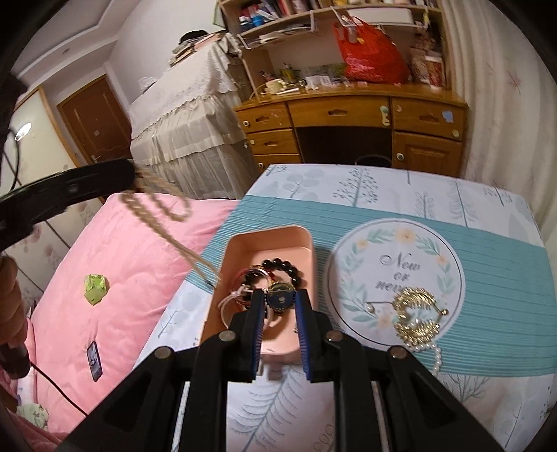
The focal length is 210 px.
(1) what depth is the pink quilt at <104, 250> at
Solution: ~0.84 m
(2) Is the small round blue-and-gold pendant at <280, 296> less than 0.2 m away from where the picture was taken?
Solution: yep
(3) depth from camera for the pink tray at <244, 243>
Solution: ~0.33 m
(4) Estimate how far from the lens the surface at <301, 283> is.
Solution: ~0.28 m
(5) How far off is the surface at <188, 85> from whoever took this picture?
Solution: ~1.07 m
